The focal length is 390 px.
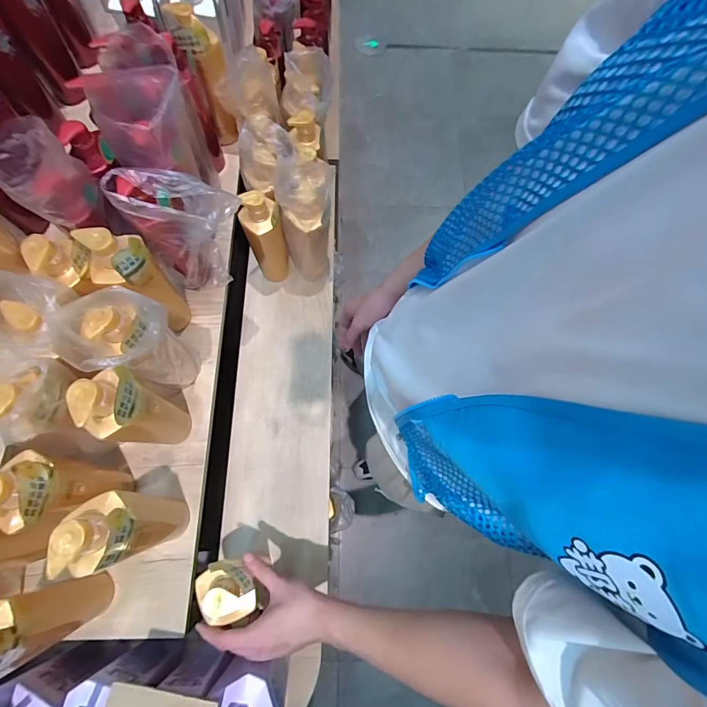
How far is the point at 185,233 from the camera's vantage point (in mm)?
557

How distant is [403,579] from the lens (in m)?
1.326

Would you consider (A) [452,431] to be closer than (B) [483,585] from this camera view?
Yes

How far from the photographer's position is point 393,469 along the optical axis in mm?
587

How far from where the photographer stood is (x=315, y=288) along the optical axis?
89.6 cm

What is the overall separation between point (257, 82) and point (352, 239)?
1026mm

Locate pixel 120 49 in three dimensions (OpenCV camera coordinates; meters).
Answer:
(-0.347, -0.453, 0.575)

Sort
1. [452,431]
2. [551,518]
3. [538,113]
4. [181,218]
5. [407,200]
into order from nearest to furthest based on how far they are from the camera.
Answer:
[551,518] → [452,431] → [538,113] → [181,218] → [407,200]

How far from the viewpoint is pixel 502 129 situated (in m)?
1.985

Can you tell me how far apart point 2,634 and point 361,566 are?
1129 mm

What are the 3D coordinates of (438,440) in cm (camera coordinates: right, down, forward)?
(6.7, 6.8, 30.2)

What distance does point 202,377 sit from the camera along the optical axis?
26.95 inches

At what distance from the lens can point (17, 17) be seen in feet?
1.887

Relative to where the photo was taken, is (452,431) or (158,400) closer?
(452,431)

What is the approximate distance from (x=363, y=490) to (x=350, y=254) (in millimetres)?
951

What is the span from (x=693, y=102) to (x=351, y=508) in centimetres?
74.5

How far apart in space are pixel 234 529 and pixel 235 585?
23.5cm

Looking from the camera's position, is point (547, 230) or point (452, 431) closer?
point (547, 230)

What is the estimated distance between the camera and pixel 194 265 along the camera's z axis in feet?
2.113

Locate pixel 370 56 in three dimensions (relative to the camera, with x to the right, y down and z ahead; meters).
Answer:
(0.095, -1.628, 2.118)

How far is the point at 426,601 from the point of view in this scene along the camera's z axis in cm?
129.1

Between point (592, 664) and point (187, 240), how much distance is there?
24.56 inches

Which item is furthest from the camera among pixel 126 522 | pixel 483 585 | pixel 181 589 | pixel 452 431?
pixel 483 585
